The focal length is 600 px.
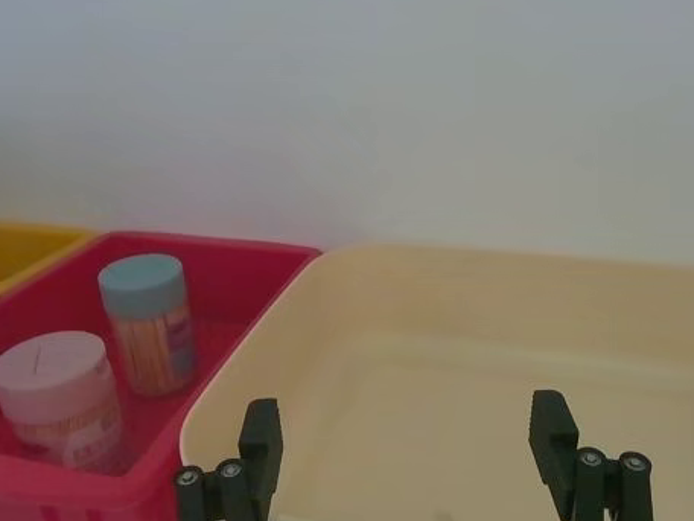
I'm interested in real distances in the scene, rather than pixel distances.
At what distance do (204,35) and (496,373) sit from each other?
0.30m

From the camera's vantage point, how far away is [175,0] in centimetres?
41.3

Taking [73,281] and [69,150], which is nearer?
[73,281]

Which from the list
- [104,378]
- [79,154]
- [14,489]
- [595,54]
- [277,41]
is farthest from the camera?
[79,154]

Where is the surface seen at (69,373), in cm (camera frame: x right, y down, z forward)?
(-12.4, 5.1, 27.2)

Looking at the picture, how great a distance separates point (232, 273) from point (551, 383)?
9.07 inches

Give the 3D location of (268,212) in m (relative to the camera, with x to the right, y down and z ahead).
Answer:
(-0.058, -0.036, 0.456)

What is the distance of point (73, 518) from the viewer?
24.0 cm

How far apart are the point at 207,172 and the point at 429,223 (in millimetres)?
174

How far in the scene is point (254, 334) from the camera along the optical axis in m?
0.30

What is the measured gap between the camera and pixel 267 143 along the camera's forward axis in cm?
43.6

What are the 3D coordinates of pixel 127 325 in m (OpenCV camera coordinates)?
(-0.129, 0.038, 0.358)

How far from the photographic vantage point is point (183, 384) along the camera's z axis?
0.39 m

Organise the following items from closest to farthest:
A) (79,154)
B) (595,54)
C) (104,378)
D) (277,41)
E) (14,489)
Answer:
(14,489) → (104,378) → (595,54) → (277,41) → (79,154)

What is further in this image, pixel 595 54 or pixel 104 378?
pixel 595 54

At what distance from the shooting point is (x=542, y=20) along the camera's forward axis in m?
0.34

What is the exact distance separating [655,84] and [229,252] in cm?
29.1

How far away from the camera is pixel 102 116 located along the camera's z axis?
0.47m

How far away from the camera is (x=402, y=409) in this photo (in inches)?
14.14

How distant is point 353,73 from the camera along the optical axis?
1.287 ft

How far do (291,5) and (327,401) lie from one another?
0.25 metres

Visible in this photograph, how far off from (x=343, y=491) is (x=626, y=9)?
0.30 metres

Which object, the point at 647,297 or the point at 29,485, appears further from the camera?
the point at 647,297
